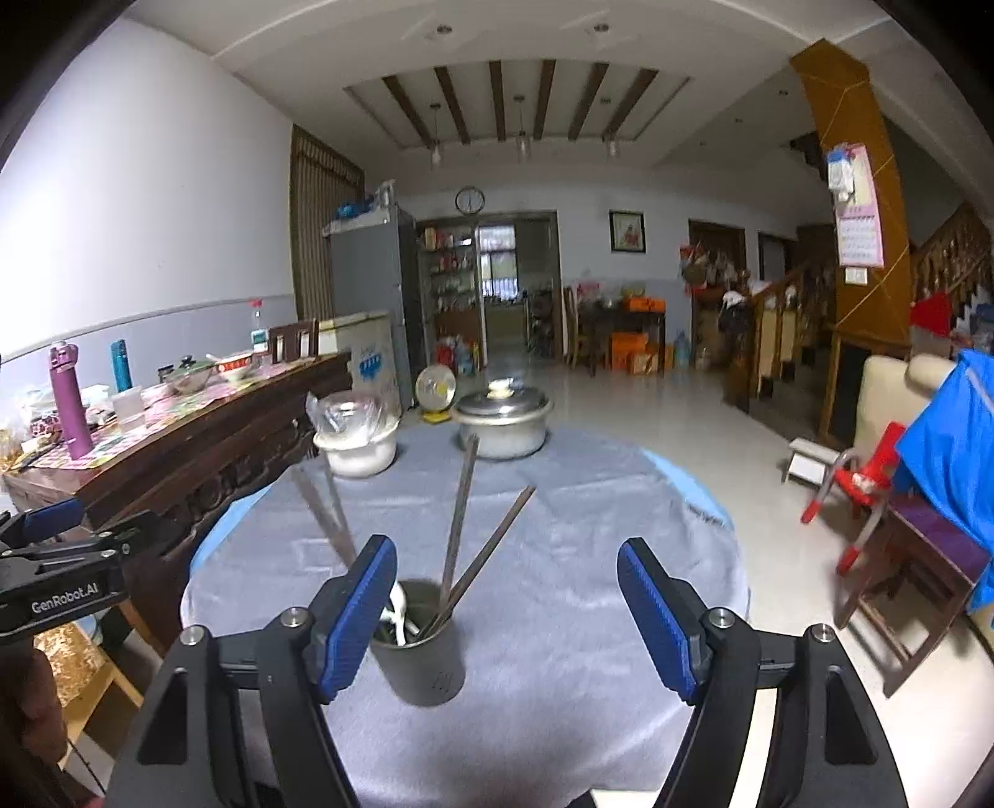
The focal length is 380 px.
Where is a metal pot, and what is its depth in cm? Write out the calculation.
Position in the image: (505, 416)
Edge pixels: (460, 436), (552, 403)
Apparent size = √((552 − 460)² + (436 − 403)²) = 98 px
Physical size ≈ 19.8 cm
Depth = focal length × physical size / apparent size = 380 × 19.8 / 98 = 76.8 cm
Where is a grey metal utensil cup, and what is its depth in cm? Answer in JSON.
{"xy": [426, 674], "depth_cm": 25.9}
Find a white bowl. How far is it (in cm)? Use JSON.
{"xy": [346, 461], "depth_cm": 69.8}
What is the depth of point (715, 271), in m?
4.36
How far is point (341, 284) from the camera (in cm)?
286.4
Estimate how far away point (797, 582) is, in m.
1.02
